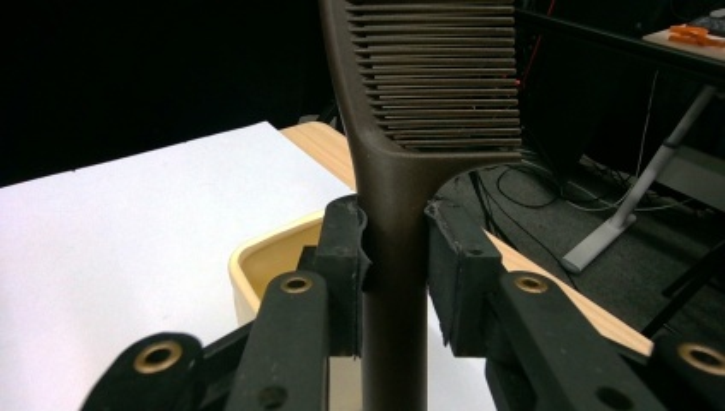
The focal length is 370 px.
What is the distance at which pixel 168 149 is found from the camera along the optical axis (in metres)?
0.469

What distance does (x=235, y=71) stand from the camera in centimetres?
111.3

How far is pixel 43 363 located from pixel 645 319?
1402 millimetres

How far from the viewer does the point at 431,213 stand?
0.093 metres

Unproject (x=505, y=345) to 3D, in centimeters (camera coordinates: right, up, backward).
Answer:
(2.6, -2.5, -6.7)

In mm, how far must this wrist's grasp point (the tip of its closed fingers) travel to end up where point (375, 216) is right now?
17

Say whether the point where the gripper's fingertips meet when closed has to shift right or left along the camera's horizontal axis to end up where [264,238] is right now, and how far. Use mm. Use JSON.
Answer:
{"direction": "left", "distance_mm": 64}

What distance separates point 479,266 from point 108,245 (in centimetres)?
37.1

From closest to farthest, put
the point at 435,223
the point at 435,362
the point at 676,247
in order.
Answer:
1. the point at 435,223
2. the point at 435,362
3. the point at 676,247

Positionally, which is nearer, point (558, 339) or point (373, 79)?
point (558, 339)

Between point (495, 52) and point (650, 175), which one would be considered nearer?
point (495, 52)

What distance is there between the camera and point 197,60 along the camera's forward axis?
3.332 ft

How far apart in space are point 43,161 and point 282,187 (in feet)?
2.569

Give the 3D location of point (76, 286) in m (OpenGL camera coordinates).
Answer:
(-0.235, -0.067, -0.303)

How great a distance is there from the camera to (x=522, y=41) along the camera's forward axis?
1.695 meters

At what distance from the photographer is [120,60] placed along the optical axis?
88.0 cm

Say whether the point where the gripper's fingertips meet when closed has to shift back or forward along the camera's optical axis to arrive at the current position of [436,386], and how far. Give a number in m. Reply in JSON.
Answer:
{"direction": "forward", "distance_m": 0.151}

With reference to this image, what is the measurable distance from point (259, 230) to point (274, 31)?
3.175 ft

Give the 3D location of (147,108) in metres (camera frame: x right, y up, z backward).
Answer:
(-0.562, 0.252, -0.970)

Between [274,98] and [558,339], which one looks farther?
[274,98]

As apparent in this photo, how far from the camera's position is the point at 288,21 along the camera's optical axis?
1.163 m

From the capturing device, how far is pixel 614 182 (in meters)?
1.610

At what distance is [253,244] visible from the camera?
0.680ft

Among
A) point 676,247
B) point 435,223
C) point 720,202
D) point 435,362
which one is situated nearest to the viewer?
point 435,223

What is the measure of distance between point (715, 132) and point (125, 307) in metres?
1.601

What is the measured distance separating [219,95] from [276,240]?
1.031 m

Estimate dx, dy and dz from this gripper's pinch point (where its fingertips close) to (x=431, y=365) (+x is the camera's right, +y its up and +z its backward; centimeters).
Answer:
(4.3, -11.3, -16.3)
